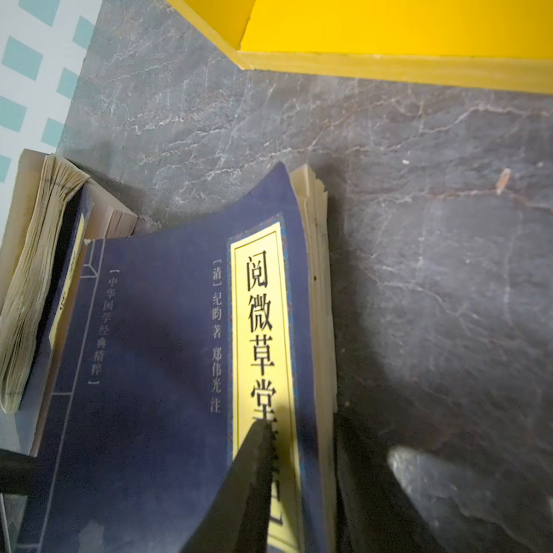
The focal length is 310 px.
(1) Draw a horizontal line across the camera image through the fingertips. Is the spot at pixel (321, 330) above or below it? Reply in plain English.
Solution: The spot at pixel (321, 330) appears above the fingertips in the camera image.
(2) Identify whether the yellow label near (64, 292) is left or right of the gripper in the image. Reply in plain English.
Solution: To reach the yellow label near (64, 292), the hand has to go left.
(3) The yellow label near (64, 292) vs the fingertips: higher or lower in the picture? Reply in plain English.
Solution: In the picture, the yellow label near (64, 292) appears higher than the fingertips.
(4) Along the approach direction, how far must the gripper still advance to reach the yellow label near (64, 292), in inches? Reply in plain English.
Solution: In the pointing direction, the distance still to close between the jaws and the yellow label near (64, 292) is 5 in.
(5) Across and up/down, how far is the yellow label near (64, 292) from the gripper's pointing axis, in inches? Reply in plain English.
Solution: The sideways and vertical offset from the gripper's axis to the yellow label near (64, 292) is 7 in left and 1 in down.
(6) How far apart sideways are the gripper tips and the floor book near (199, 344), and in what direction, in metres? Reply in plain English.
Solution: The arm's lateral step to align the jaws with the floor book near (199, 344) is 0.04 m left.
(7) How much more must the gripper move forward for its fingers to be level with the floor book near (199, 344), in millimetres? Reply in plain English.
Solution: The floor book near (199, 344) lies ahead of the gripper tips, along the gripper axis, by 37 mm.
